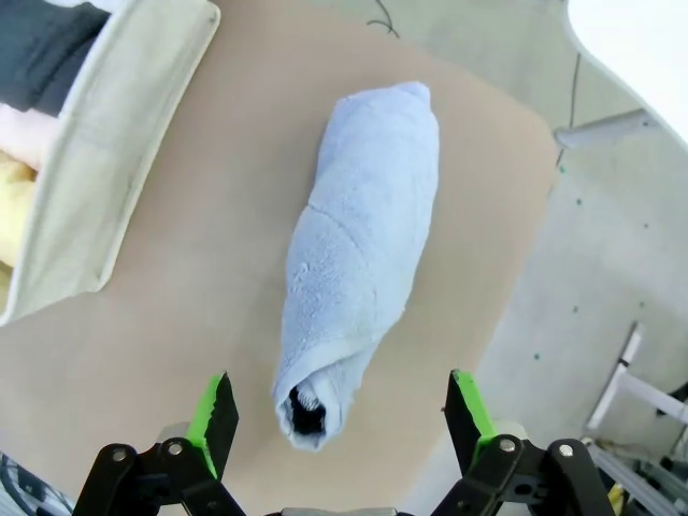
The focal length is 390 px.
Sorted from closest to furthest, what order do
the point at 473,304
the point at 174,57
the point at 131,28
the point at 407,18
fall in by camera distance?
the point at 131,28 → the point at 174,57 → the point at 473,304 → the point at 407,18

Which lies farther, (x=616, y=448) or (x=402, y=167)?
(x=616, y=448)

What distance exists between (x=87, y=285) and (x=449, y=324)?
0.314 metres

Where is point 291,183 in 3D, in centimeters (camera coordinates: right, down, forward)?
(-4.3, -6.7, 31.1)

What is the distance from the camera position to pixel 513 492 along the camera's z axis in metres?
0.092

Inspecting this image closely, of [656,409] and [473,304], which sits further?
[656,409]

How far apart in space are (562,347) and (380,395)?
4.371 feet

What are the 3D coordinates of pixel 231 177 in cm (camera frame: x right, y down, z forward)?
(-9.3, -7.3, 30.7)

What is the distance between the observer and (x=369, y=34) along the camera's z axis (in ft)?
0.986

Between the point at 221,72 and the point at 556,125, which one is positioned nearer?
the point at 221,72

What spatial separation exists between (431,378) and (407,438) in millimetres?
66

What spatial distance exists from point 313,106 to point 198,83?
10.3 centimetres

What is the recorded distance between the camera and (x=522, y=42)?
1210mm

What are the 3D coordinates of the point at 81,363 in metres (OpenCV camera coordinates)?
(-0.258, 0.096, 0.313)

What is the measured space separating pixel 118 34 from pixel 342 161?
157 millimetres

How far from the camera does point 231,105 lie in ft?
0.980

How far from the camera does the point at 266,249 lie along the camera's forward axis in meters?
0.317

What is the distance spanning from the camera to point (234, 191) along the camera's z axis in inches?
12.14

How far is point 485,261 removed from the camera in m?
0.335

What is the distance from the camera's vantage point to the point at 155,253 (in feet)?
1.013

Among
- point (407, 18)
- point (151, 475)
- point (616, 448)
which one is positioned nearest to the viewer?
point (151, 475)

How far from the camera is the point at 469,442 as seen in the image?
0.378 feet

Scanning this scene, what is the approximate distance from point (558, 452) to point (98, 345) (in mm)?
369
